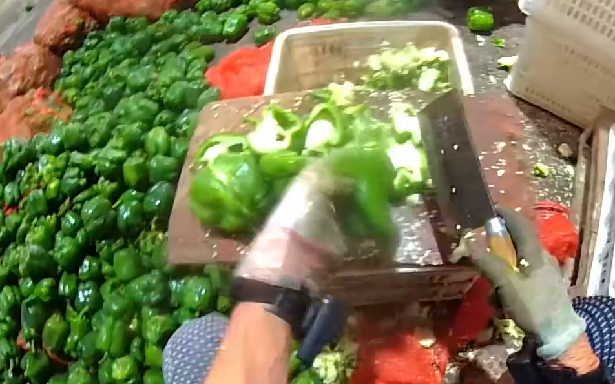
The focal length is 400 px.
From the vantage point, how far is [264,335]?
312 mm

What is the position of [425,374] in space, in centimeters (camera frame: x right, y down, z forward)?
(19.8, 31.0, 60.7)

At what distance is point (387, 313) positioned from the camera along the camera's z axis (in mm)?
699

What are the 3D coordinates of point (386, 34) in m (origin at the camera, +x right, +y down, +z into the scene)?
(0.148, -0.340, 0.788)

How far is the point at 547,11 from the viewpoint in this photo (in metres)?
0.711

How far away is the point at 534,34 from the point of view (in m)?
0.789

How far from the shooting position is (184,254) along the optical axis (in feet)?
1.819

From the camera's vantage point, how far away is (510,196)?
507mm

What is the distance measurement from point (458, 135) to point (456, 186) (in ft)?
0.181

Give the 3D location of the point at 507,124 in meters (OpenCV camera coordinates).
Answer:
(0.306, -0.120, 0.567)

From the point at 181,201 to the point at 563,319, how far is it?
502 millimetres

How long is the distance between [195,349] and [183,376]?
0.031 metres

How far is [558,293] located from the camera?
0.285m

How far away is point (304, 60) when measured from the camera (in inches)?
33.14

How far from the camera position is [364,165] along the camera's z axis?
39.3 cm

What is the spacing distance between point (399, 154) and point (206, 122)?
347 mm
